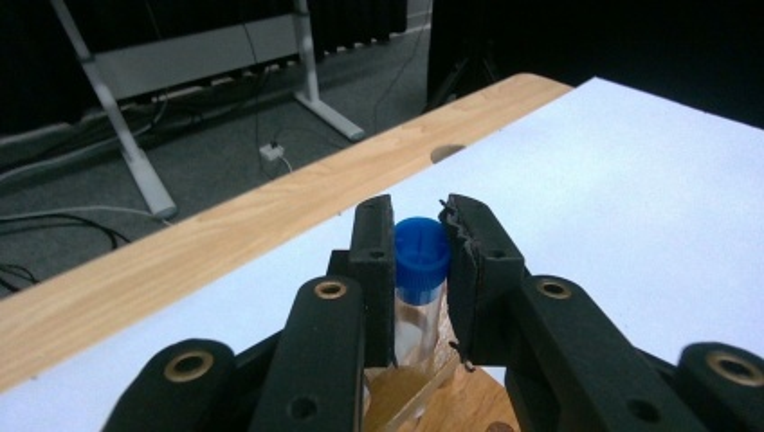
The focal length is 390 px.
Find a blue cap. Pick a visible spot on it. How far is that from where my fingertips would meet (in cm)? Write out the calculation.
Where the fingertips would meet: at (415, 242), depth ≈ 11.4 cm
Blue cap: at (422, 252), depth ≈ 8.8 cm
Ahead = object depth − fingertip depth = 8.8 − 11.4 = -2.6 cm
Right of the fingertips ≈ 0.0 cm
Down from the fingertips ≈ 0.1 cm
Distance = √(ahead² + right² + down²) = √((-2.6)² + 0.0² + 0.1²) = 2.6 cm
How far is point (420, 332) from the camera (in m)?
0.102
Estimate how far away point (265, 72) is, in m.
2.006
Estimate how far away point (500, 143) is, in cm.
37.9
